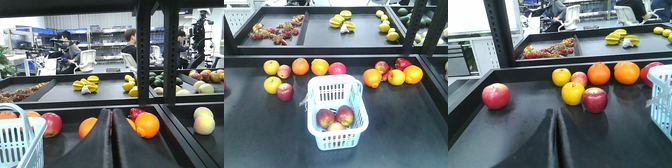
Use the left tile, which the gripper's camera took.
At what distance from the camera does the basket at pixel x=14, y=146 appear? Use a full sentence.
The z-distance from the camera to the basket at pixel x=14, y=146 is 53.3 cm.

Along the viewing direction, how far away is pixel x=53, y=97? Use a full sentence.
The distance between the camera and pixel x=53, y=97 comes out to 121.6 cm.

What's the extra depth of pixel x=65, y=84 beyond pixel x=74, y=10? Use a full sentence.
Along the optical axis, pixel x=65, y=84 is offset behind pixel x=74, y=10 by 48.0 cm.

